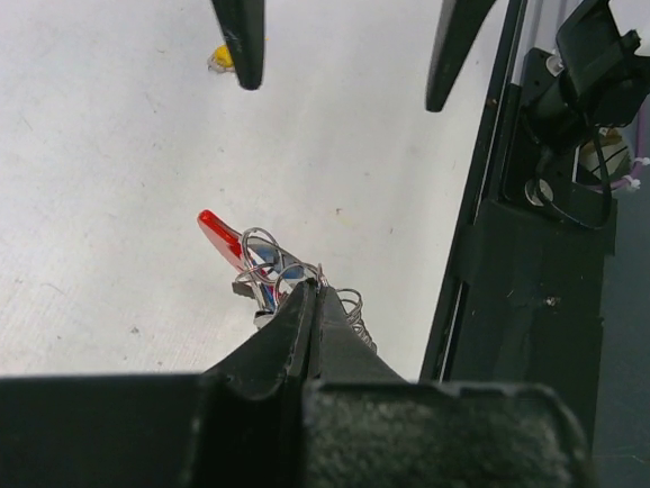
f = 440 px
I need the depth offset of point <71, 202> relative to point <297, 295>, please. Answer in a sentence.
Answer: With point <297, 295> set to zero depth, point <71, 202> sits at 22.3 centimeters.
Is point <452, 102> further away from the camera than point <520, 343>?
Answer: Yes
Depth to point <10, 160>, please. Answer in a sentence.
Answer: The depth of point <10, 160> is 35.6 centimeters.
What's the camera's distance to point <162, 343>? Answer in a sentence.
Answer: As far as I can tell, point <162, 343> is 33.2 centimeters from the camera.
